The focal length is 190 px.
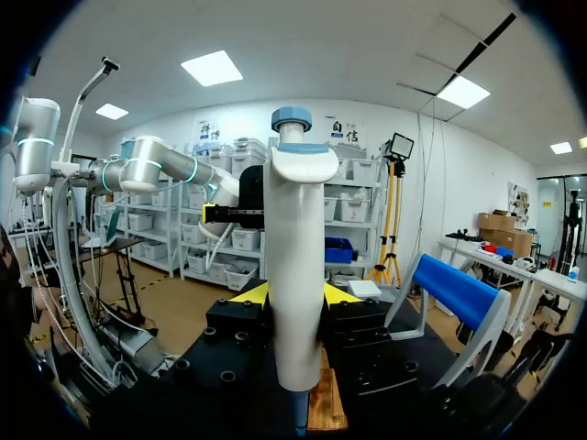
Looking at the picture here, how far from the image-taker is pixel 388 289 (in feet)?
2.37

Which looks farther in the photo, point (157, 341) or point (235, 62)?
point (235, 62)

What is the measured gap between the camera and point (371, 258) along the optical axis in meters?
2.09

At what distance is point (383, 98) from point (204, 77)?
2351 mm

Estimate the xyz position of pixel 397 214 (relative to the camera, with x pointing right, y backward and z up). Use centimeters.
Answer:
(113.2, -198.8, 0.5)

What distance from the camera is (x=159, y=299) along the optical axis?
1.56 metres

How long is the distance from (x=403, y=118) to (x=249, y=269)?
2.94 metres

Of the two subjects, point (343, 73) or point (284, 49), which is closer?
point (284, 49)

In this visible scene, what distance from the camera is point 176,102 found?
7.462 ft

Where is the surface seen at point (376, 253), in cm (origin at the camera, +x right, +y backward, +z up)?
(83.1, -189.4, -41.0)

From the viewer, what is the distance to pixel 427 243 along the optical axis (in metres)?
2.33

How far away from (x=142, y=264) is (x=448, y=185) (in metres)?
4.95

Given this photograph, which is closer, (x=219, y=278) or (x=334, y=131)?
(x=219, y=278)

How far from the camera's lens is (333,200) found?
182.0 cm

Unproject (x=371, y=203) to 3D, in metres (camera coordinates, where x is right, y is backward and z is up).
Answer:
(0.902, -2.230, 0.139)

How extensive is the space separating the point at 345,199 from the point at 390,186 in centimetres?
46.5

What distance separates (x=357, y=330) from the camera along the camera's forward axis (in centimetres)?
6.9

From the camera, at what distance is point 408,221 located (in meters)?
2.35

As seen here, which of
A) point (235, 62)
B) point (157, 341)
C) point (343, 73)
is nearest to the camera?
point (157, 341)

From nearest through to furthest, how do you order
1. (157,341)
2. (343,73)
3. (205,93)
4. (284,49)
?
(157,341) → (284,49) → (343,73) → (205,93)

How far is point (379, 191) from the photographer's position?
203.1 cm

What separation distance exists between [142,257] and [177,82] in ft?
8.68

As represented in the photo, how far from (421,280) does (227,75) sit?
101.17 inches
